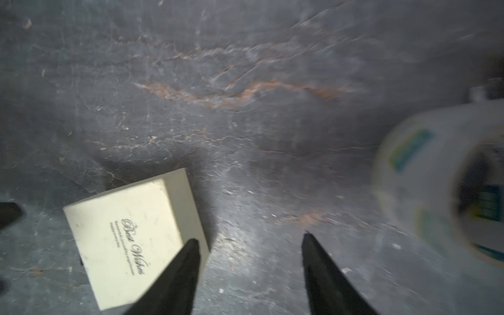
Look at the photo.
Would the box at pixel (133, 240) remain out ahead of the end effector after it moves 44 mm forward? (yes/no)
No.

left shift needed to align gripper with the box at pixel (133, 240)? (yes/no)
Yes.

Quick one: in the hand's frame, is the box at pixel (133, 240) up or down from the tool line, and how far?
Down 22 mm.

